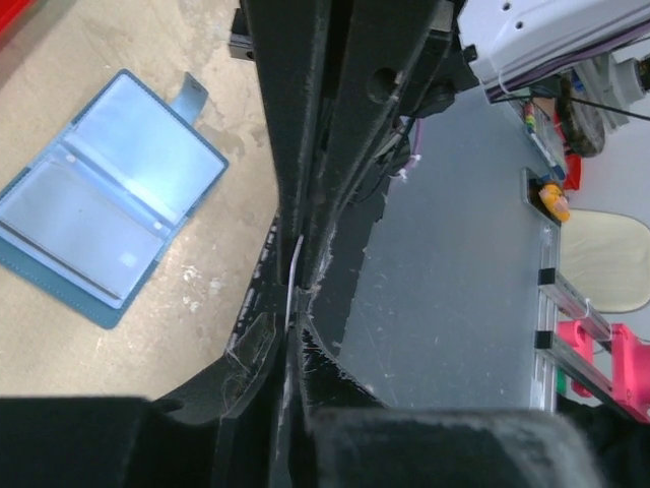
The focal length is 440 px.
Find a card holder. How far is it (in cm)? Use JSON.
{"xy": [78, 228], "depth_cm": 28.3}
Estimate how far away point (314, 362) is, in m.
0.095
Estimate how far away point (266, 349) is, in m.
0.104
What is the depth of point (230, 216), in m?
0.372
